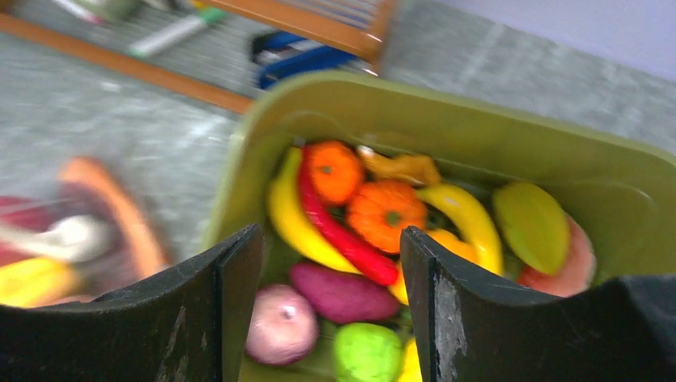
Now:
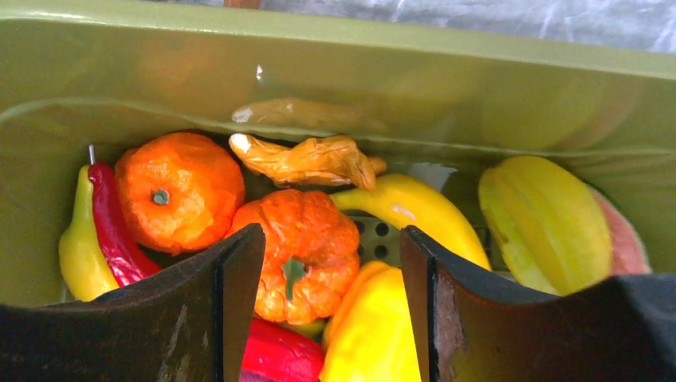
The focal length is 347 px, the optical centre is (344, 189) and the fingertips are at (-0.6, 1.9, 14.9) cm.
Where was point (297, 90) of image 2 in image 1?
[399, 126]
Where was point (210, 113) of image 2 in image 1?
[354, 131]
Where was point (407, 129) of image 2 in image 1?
[458, 157]
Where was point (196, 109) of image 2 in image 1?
[349, 127]
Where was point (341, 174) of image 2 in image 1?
[418, 177]
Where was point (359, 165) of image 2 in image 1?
[429, 173]
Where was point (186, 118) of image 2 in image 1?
[344, 132]
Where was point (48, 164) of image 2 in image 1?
[278, 142]
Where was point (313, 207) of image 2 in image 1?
[404, 189]
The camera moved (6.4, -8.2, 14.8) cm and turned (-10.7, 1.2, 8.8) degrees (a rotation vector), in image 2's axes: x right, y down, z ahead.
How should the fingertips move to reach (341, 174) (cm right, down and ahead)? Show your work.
Same point in image 1: (418, 177)
Lens distortion: small
Without the rotation = (418, 177) rotated by (10.7, -1.2, -8.8) degrees = (405, 100)
Shift in y = 100 - 174 = -74 px
Pixels from centre = 100 - 189 = -89 px
Depth = (focal length * move down - pixels from centre * move ahead) / shift = (347 * (-8.2) - (-89) * 14.8) / (-74) = (-2845.4 - (-1317.2)) / (-74) = -1528.2 / (-74) = 20.7 cm
Right of the camera = (x - centre x) * depth / focal length = (341 - 344) * 20.7 / 347 = -0.2 cm
Down from the camera = (y - centre y) * depth / focal length = (174 - 189) * 20.7 / 347 = -0.9 cm
From the fingertips = (right, down, depth) - fingertips = (-0.2, -0.9, 20.7) - (-0.6, 1.9, 14.9) = (0.4, -2.8, 5.8) cm
Between the fingers? no
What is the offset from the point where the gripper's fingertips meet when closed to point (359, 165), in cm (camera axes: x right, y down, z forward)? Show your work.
Same point in image 1: (429, 173)
Lens distortion: small
Without the rotation = (429, 173) rotated by (10.7, -1.2, -8.8) degrees = (415, 94)
Shift in y = 94 - 165 = -71 px
Pixels from centre = 94 - 189 = -95 px
Depth = (focal length * move down - pixels from centre * move ahead) / shift = (347 * (-8.2) - (-95) * 14.8) / (-71) = (-2845.4 - (-1406)) / (-71) = -1439.4 / (-71) = 20.3 cm
Right of the camera = (x - centre x) * depth / focal length = (359 - 344) * 20.3 / 347 = 0.9 cm
Down from the camera = (y - centre y) * depth / focal length = (165 - 189) * 20.3 / 347 = -1.4 cm
From the fingertips = (right, down, depth) - fingertips = (0.9, -1.4, 20.3) - (-0.6, 1.9, 14.9) = (1.5, -3.3, 5.4) cm
Between the fingers? no
